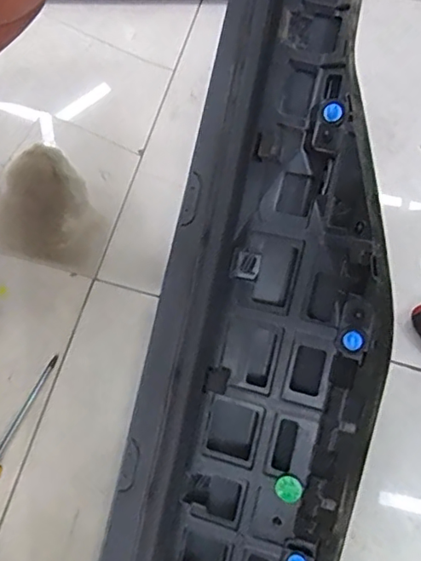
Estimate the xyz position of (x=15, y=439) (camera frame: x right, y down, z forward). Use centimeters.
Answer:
(-20.2, 16.3, 56.5)

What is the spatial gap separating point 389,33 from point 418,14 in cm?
8.8

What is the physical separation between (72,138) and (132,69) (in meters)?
0.151

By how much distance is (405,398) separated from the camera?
0.628 metres

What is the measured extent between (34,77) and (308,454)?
624 mm

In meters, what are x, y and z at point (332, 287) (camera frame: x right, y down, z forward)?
(0.093, 0.004, 0.431)

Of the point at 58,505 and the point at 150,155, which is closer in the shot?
the point at 58,505

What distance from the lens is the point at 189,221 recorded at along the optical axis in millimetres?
415

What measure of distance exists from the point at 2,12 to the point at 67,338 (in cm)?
33.8

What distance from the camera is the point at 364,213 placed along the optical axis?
0.424 m

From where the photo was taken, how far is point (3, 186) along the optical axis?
2.258ft

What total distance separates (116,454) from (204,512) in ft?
0.473

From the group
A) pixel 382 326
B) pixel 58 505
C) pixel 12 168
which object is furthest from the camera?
pixel 12 168

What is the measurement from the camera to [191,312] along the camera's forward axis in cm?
41.5

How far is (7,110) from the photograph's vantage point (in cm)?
72.5

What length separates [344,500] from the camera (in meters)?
0.415

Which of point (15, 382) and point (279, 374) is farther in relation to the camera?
point (15, 382)

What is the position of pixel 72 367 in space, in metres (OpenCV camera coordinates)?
(-0.152, 0.094, 0.599)

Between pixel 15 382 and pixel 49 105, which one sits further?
pixel 49 105

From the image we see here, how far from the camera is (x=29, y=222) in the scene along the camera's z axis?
0.671 m

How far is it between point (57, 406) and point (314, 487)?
287 mm

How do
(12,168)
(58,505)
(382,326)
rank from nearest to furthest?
(382,326)
(58,505)
(12,168)

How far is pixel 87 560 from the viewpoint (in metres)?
0.525
